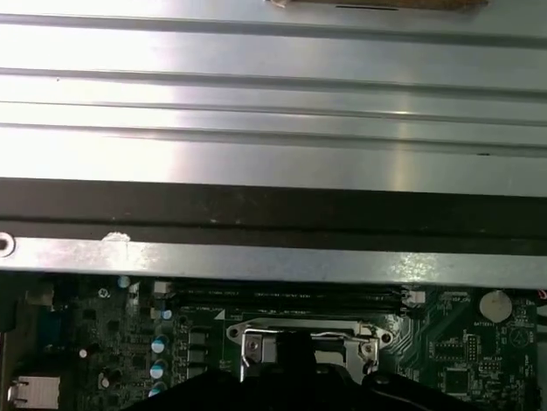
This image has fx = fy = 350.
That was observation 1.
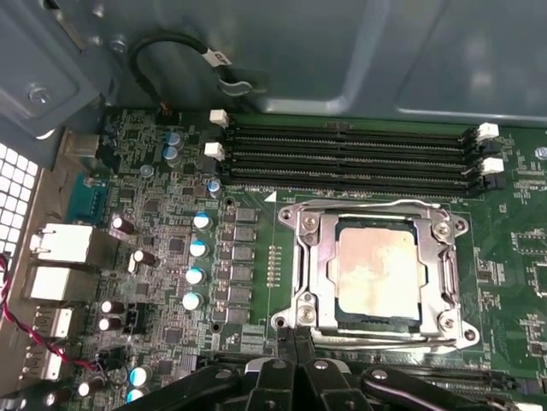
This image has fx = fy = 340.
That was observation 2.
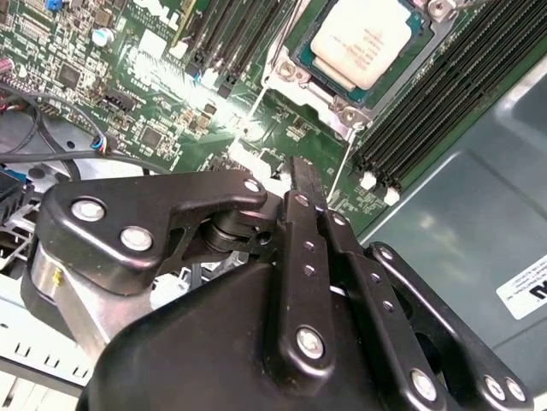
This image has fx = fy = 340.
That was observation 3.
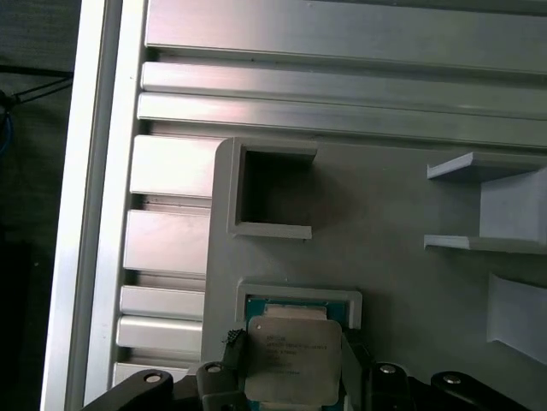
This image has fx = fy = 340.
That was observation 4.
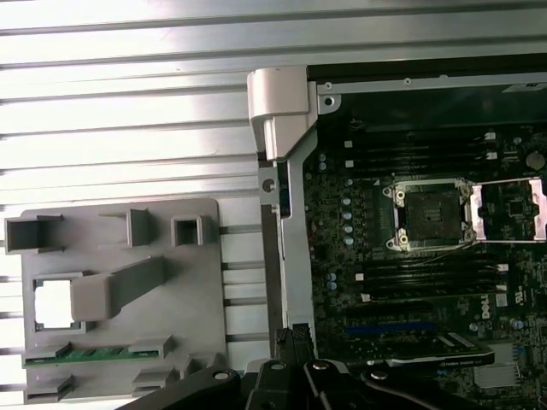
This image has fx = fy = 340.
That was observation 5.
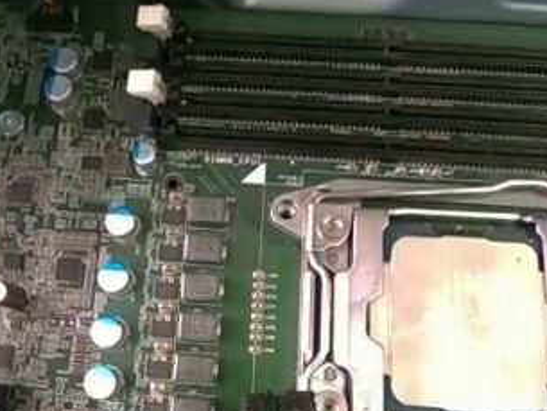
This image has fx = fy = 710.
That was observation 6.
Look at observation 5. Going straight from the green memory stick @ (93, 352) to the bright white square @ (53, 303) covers three inches.
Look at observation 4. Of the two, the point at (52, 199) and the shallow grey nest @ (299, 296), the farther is the point at (52, 199).
